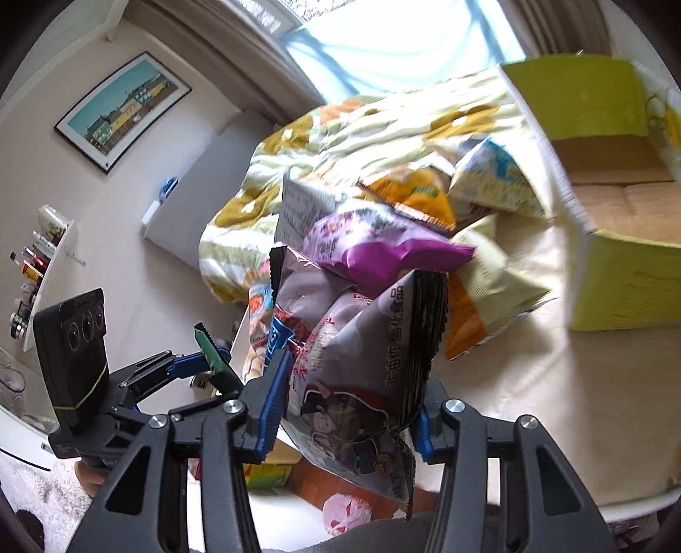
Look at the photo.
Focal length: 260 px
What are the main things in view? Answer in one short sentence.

Several snack bags, a green cardboard box, a bed with patterned bedding, a framed picture, a curtained window, a wall shelf with bottles and robot grippers.

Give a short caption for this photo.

Robot gripper holding a snack bag in a bedroom

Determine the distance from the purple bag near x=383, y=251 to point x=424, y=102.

100.9 cm

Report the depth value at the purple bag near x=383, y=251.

16.6 cm

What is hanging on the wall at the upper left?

A framed picture of buildings

